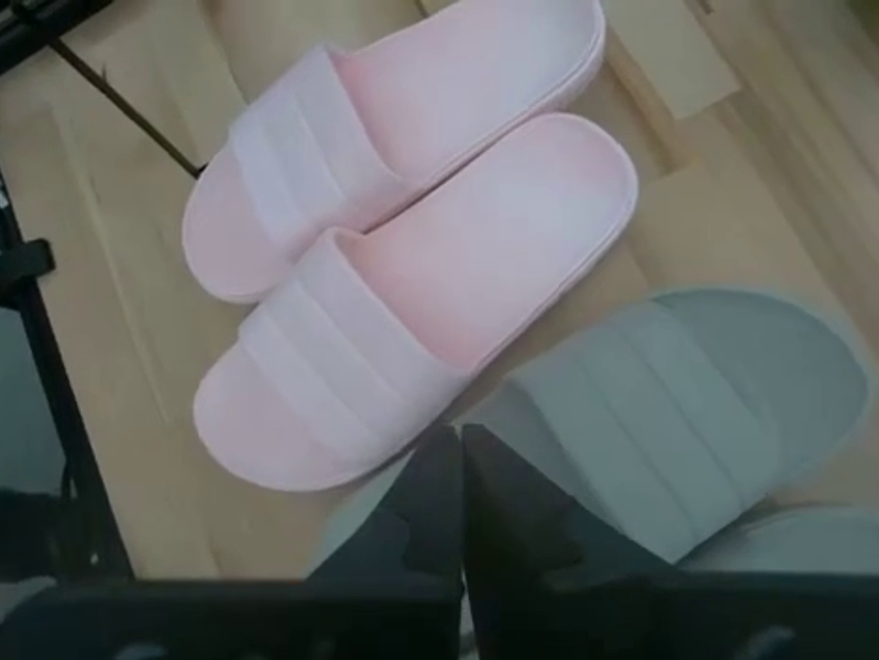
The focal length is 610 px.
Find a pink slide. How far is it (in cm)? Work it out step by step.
Position in the image: (381, 115)
Endpoints: (340, 50), (429, 189)
Apparent span = √((429 - 340)² + (189 - 50)²) = 165 px
True span ≈ 8.7 cm
Distance = focal length · true span / apparent span = 610 · 8.7 / 165 = 32.2 cm
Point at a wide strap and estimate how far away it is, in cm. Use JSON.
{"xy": [319, 179], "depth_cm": 29.5}
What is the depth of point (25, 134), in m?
0.477
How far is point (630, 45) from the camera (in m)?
0.375
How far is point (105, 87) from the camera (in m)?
0.463
